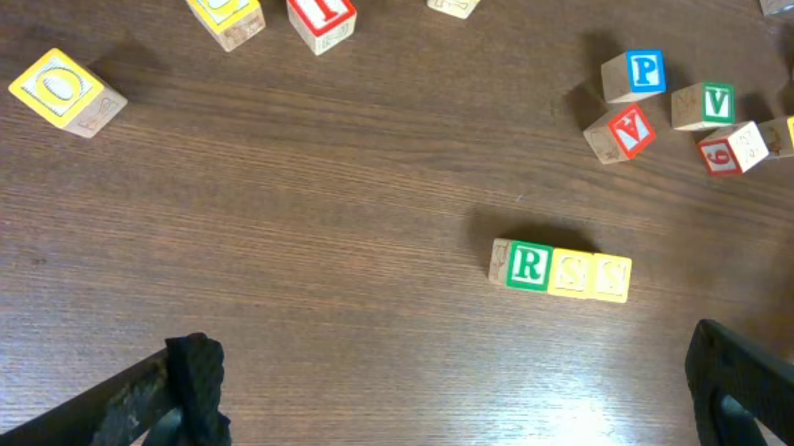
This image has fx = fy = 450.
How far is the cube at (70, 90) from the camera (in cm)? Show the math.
Physical span ≈ 3.2 cm
Opposite edges: (49, 120), (87, 68)
Span in the image = √((87 - 49)² + (120 - 68)²) = 64 px
Distance = focal length · physical span / span in the image = 450 · 3.2 / 64 = 22.5 cm
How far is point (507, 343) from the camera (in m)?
0.32
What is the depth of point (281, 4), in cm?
28.7
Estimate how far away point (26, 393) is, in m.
0.24
